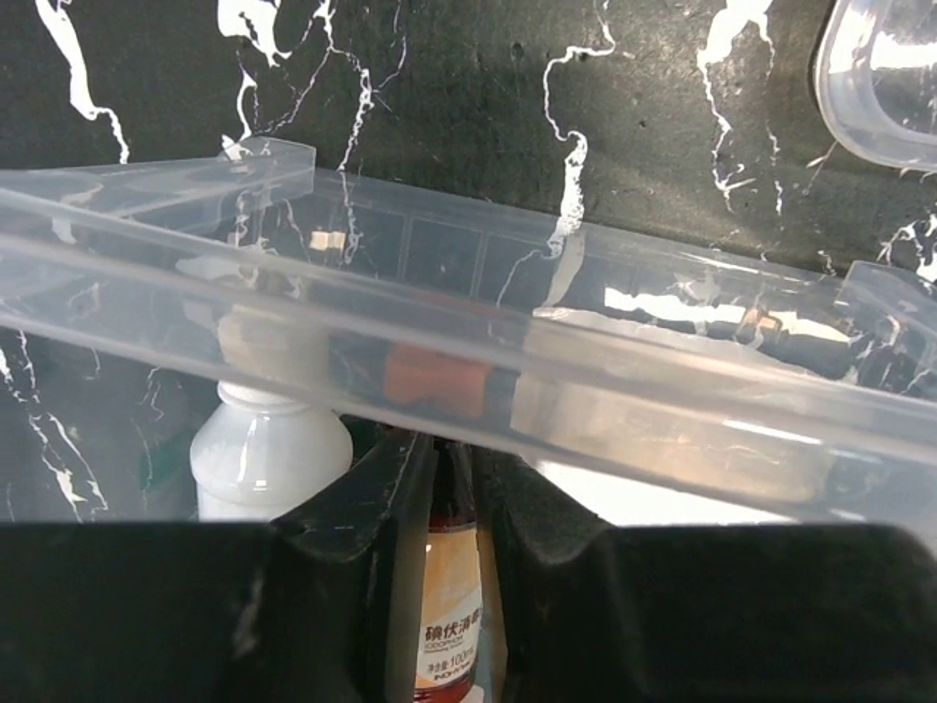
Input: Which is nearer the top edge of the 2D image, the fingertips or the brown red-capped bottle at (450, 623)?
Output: the fingertips
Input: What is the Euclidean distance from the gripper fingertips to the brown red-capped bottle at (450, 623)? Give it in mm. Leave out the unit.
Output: 55
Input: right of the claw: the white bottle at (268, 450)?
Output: no
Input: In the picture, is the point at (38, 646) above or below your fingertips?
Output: below
